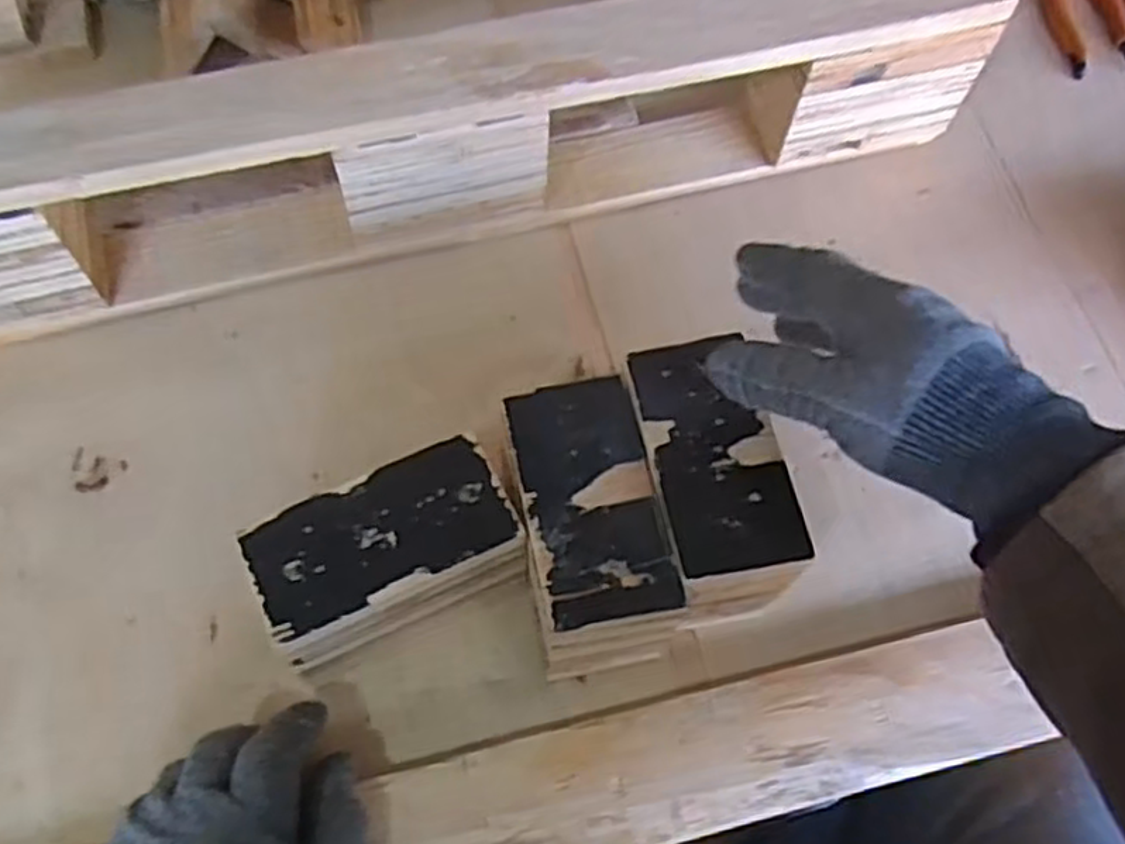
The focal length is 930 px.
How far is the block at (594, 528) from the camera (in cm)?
44.6
